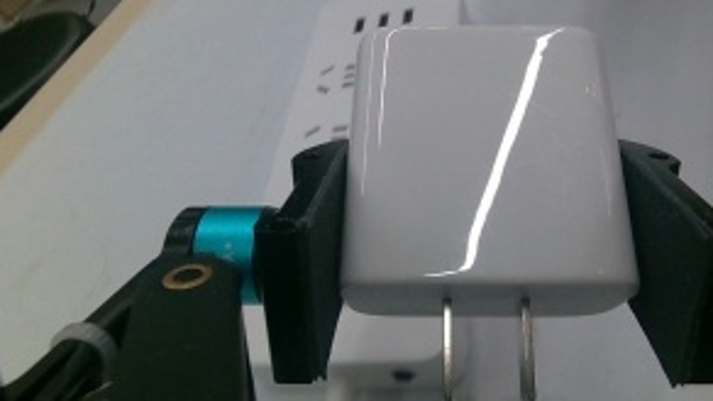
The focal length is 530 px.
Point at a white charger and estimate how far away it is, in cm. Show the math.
Location: (487, 218)
Edge pixels: (347, 213), (626, 213)
Span in the image = 626 − 347 = 279 px
Real span ≈ 4.8 cm
Depth = focal length × real span ÷ span in the image = 530 × 4.8 ÷ 279 = 9.1 cm
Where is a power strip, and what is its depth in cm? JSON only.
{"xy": [387, 350], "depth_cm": 17.8}
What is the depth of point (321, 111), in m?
0.259
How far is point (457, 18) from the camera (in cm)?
27.6
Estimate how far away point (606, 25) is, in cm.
28.7
